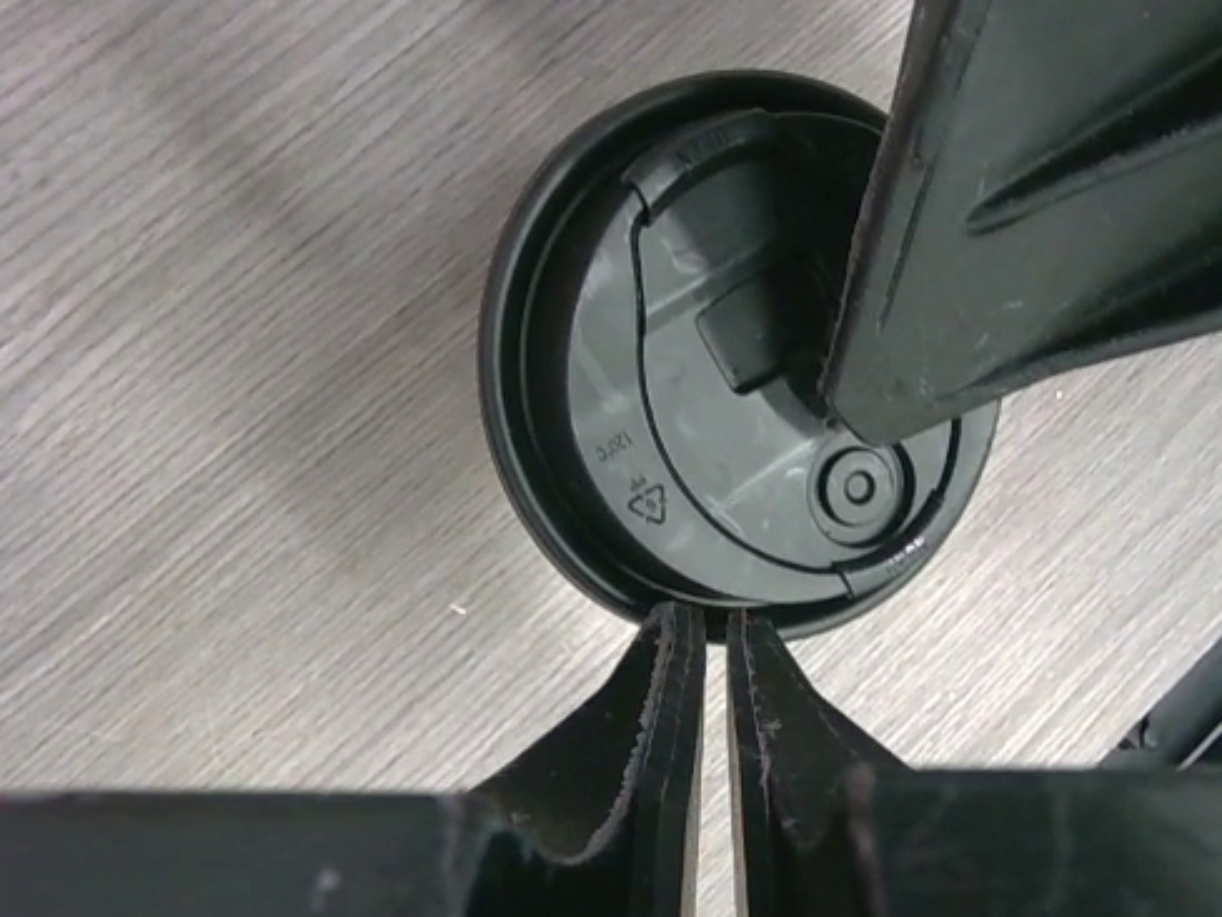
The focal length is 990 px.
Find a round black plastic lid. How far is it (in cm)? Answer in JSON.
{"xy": [672, 251], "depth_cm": 13.5}
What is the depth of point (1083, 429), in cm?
29.0
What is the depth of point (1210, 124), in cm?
9.5
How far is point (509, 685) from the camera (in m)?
0.244
